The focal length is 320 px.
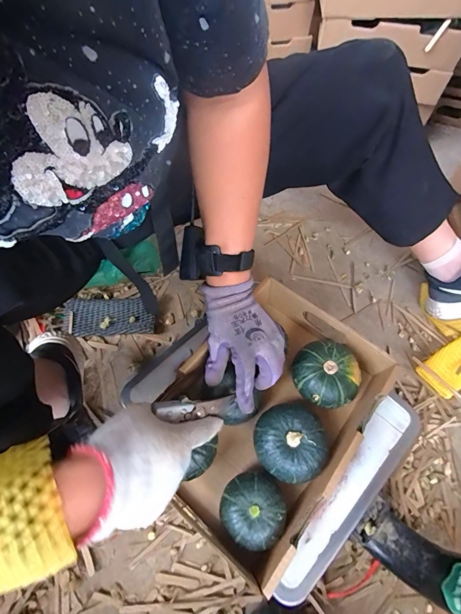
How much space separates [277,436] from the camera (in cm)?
37.4

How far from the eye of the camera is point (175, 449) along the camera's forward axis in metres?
0.291

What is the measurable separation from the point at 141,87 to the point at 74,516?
0.286 metres

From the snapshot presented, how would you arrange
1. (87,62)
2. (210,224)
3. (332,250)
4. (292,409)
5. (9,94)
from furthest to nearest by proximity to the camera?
(332,250)
(292,409)
(210,224)
(87,62)
(9,94)

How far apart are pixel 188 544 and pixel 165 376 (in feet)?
0.768

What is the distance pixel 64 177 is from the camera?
0.608 feet

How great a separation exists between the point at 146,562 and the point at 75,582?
0.092m

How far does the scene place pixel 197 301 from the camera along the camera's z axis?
63.3 centimetres

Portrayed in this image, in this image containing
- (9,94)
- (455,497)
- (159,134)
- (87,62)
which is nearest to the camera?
(9,94)

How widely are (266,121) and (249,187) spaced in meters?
0.062

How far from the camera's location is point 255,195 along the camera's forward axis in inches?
13.46

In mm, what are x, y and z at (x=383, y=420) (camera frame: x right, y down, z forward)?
(216, 160, 447)

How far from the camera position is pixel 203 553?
439 millimetres

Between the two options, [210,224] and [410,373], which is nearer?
[210,224]

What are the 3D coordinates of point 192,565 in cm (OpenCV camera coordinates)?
(-5.1, 35.3, 43.1)

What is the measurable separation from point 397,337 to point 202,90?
54.4 centimetres

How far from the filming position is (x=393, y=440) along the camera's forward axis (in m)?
0.432

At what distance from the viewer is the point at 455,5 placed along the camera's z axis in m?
0.615

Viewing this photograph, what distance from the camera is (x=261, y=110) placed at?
0.970 feet

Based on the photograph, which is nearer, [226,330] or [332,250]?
[226,330]

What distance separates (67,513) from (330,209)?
2.476 feet

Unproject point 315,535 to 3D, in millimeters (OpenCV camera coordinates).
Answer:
(102, 274, 379)

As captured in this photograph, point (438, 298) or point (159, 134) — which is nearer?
point (159, 134)
